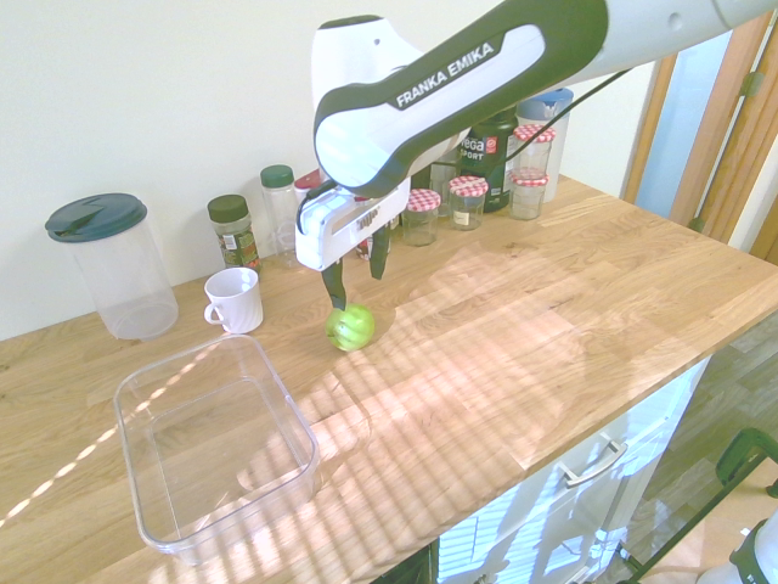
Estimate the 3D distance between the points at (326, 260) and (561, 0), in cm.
35.8
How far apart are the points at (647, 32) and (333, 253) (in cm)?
37.5
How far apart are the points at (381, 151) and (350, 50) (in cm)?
14.2
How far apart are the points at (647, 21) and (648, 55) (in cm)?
2.9
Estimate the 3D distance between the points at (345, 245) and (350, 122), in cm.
21.7
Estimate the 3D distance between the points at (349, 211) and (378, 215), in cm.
6.8
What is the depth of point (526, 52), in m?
0.311
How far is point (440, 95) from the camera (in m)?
0.348
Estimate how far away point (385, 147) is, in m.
0.386
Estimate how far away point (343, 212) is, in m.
0.560
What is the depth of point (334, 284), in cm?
62.5
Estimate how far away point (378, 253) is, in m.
0.689
